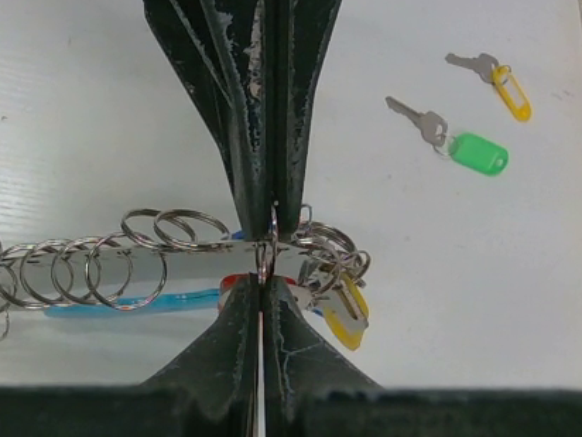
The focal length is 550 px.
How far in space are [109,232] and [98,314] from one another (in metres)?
0.042

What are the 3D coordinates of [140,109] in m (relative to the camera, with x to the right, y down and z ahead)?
(-0.084, -0.060, 0.305)

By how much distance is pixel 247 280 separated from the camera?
0.137 metres

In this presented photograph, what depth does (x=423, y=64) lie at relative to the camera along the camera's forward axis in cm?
41.0

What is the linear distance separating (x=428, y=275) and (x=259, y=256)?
23.7 cm

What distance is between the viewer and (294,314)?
4.40 inches

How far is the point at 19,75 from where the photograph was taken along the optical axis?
281mm

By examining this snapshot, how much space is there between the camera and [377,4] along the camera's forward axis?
40.5cm

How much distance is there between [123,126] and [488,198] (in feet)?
0.849

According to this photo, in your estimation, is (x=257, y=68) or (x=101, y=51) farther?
(x=101, y=51)

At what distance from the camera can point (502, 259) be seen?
39.5cm

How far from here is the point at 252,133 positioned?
0.127m

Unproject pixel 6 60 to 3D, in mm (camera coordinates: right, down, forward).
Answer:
(-148, -82, 280)

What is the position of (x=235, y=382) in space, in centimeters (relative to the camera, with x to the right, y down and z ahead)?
(-0.8, 2.3, 7.7)

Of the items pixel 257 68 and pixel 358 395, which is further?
pixel 257 68

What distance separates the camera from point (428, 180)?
0.383 m

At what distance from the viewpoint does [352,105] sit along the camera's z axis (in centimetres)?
37.1

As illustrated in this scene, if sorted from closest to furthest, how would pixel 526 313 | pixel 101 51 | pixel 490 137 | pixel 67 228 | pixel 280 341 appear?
pixel 280 341 → pixel 67 228 → pixel 101 51 → pixel 526 313 → pixel 490 137

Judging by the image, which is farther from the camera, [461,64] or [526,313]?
[461,64]

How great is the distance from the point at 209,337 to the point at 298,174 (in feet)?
0.170

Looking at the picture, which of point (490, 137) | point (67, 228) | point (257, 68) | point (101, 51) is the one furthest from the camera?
point (490, 137)

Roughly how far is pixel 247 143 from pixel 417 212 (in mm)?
261

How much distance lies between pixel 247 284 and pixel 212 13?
0.201 feet
